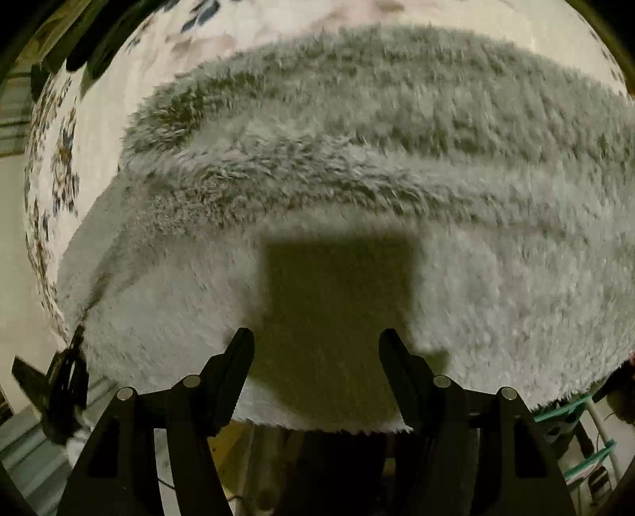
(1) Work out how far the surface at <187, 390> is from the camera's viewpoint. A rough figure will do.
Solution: The surface at <187, 390> sits about 2 inches away.
